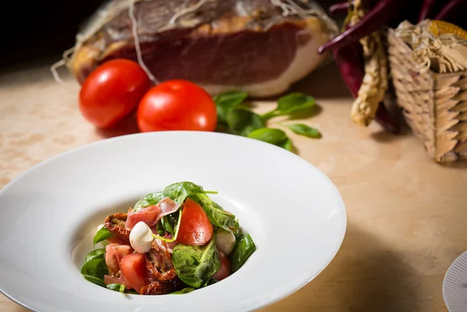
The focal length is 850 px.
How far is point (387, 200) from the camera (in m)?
0.782
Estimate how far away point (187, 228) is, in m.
0.633
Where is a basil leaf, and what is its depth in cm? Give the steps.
Position in the image: (289, 105)
Edges: (261, 115), (313, 97)
Span in pixels = √((313 − 261)² + (115 − 97)²) = 55 px
Actual span ≈ 6.3 cm
Distance from the camera = focal length × actual span ÷ span in pixels = 850 × 6.3 ÷ 55 = 97.4 cm
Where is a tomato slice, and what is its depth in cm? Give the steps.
Position in the image: (194, 225)
Edges: (190, 199), (196, 244)
Span in pixels = √((196 − 190)² + (244 − 199)²) = 45 px
Actual span ≈ 3.4 cm
Distance from the camera = focal length × actual span ÷ span in pixels = 850 × 3.4 ÷ 45 = 64.2 cm
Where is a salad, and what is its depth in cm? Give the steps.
Position in the image: (168, 244)
Edges: (82, 266), (249, 235)
Span in pixels = √((249 − 82)² + (266 − 235)²) = 170 px
Actual span ≈ 12.6 cm
Distance from the camera = focal length × actual span ÷ span in pixels = 850 × 12.6 ÷ 170 = 63.0 cm
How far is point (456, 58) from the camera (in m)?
0.762
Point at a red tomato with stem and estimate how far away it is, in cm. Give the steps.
Position in the image: (177, 108)
Edges: (138, 108), (215, 108)
Span in pixels = 215 − 138 = 77 px
Actual span ≈ 8.0 cm
Distance from the camera = focal length × actual span ÷ span in pixels = 850 × 8.0 ÷ 77 = 88.3 cm
